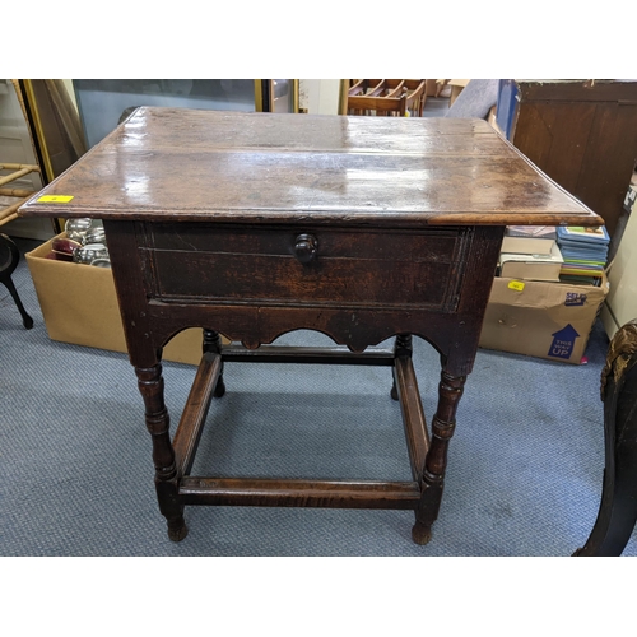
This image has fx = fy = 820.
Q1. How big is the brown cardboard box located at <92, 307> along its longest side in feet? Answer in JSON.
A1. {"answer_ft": 1.6}

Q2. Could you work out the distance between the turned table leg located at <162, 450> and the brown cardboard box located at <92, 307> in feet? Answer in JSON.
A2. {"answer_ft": 2.4}

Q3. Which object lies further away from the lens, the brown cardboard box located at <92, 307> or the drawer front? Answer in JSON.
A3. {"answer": "brown cardboard box"}

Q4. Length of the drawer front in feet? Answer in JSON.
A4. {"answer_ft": 1.6}

